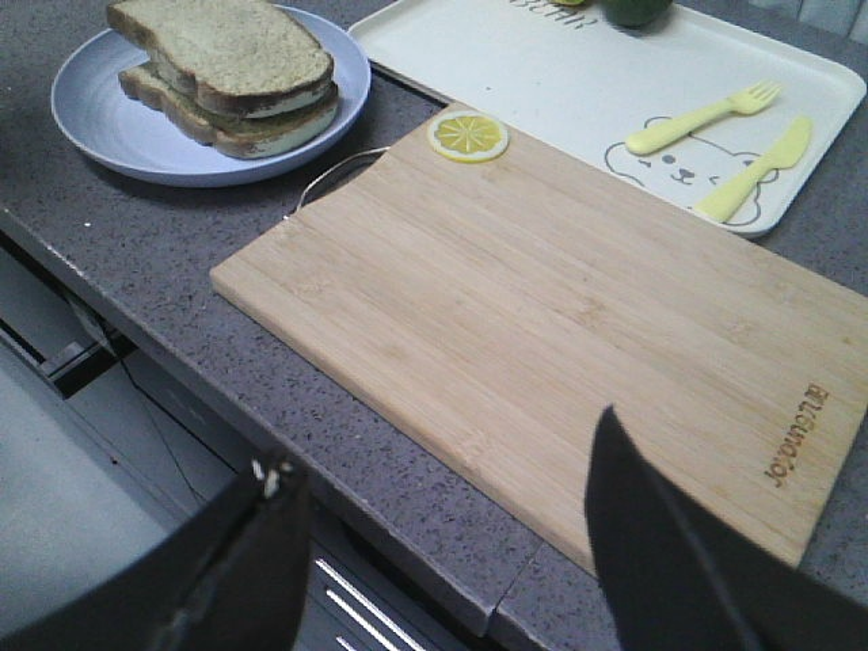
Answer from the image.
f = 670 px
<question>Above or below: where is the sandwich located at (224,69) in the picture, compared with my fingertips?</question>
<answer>above</answer>
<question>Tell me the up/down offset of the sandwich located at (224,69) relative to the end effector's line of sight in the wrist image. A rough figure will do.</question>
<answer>up 6cm</answer>
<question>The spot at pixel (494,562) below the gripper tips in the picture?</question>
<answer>yes</answer>
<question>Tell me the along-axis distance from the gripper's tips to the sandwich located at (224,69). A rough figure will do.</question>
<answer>38cm</answer>
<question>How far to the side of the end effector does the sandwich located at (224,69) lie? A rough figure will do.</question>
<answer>left 14cm</answer>
